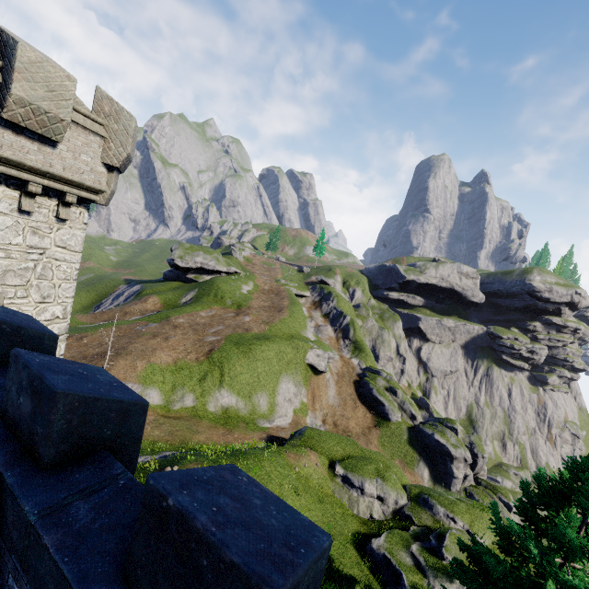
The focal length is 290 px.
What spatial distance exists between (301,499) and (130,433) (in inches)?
681

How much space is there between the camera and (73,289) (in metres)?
10.7

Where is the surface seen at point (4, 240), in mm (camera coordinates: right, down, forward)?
(-8396, -1557, 8516)

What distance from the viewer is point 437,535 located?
17094 millimetres

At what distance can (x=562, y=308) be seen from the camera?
212 ft

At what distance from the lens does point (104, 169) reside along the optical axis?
10.1m

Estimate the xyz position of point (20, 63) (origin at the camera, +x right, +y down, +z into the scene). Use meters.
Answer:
(-6.62, -5.60, 7.12)

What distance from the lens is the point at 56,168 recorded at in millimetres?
8805

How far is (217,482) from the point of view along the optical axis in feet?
9.26

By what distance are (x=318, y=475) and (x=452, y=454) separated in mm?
18397

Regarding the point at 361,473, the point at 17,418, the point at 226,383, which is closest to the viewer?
the point at 17,418

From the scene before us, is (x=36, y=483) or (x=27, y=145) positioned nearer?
(x=36, y=483)

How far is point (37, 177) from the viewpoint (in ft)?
28.0

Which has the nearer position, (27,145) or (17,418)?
(17,418)

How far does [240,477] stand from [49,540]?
173cm

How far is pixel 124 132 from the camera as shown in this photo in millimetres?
9992

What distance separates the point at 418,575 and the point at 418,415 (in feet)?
74.2

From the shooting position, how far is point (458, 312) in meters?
70.9

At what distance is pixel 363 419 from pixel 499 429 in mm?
43989

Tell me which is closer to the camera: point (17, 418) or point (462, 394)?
point (17, 418)

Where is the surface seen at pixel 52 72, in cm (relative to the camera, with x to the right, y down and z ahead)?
(-633, -583, 772)

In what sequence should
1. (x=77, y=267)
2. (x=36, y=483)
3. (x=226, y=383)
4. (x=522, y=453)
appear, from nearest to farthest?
(x=36, y=483) < (x=77, y=267) < (x=226, y=383) < (x=522, y=453)

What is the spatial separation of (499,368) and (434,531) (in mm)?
60715
